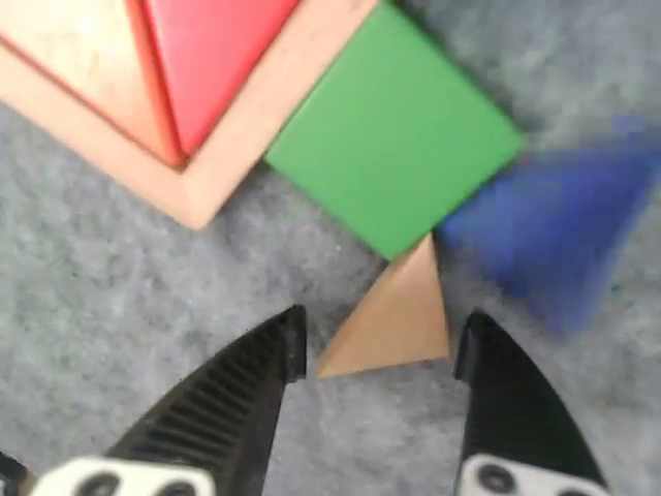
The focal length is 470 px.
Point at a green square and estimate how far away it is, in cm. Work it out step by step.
Pixel: (394, 140)
Opposite edges: (336, 215), (456, 68)
Size in pixels = √((456 − 336)² + (215 − 68)²) = 190 px
Real size ≈ 3.5 cm
Depth = focal length × real size ÷ size in pixels = 470 × 3.5 ÷ 190 = 8.7 cm
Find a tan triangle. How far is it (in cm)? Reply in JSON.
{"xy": [398, 326], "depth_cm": 10.6}
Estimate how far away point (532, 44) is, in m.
0.086
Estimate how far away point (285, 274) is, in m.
0.116
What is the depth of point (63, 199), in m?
0.111
